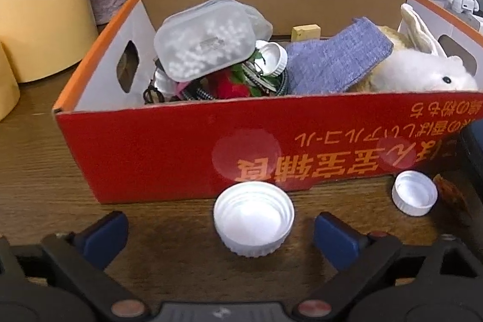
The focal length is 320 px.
The width of the white cap at column 254, row 215 is 40 millimetres.
Seen from the camera, the red box lies at a depth of 154 millimetres.
